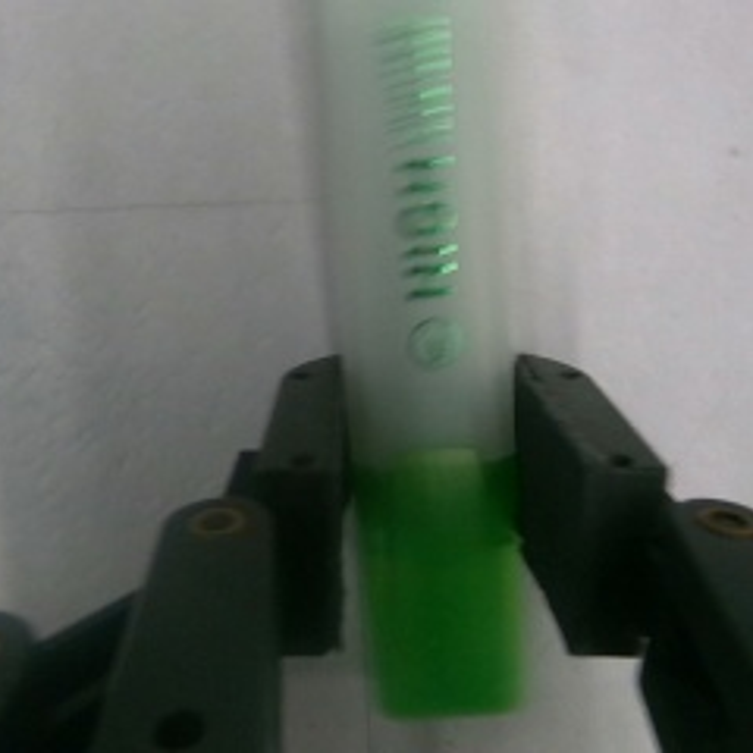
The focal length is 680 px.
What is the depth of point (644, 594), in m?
0.073
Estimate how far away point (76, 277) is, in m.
0.106
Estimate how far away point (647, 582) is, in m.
0.072
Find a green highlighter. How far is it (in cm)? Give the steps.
Pixel: (412, 180)
Opposite edges: (343, 362), (509, 350)
Size in pixels = √((509 - 343)² + (362 - 350)²) = 166 px
True size ≈ 2.1 cm
Distance = focal length × true size / size in pixels = 680 × 2.1 / 166 = 8.6 cm
